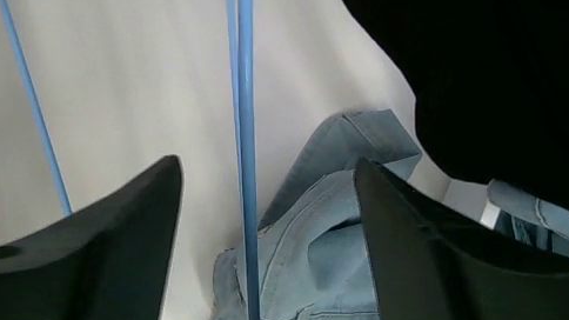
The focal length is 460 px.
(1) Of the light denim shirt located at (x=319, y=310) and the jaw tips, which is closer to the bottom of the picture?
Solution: The light denim shirt located at (x=319, y=310)
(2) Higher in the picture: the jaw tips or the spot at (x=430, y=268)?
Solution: The jaw tips
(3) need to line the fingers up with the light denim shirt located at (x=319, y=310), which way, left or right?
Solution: Right
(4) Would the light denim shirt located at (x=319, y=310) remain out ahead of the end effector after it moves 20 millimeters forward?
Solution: Yes
